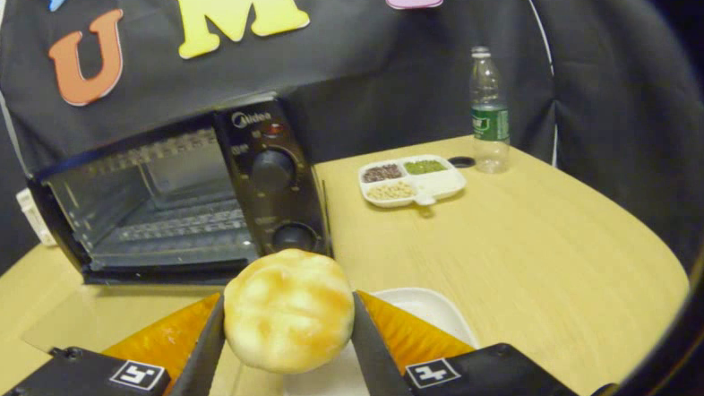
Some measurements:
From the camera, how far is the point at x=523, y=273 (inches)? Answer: 9.7 in
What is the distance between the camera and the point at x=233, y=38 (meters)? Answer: 0.582 m
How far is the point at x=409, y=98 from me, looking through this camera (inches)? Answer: 28.1 in
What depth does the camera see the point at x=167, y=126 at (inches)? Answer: 7.7 in
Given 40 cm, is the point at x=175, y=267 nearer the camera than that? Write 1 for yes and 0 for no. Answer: 1
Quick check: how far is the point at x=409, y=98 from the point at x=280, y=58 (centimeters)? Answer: 35.1 cm
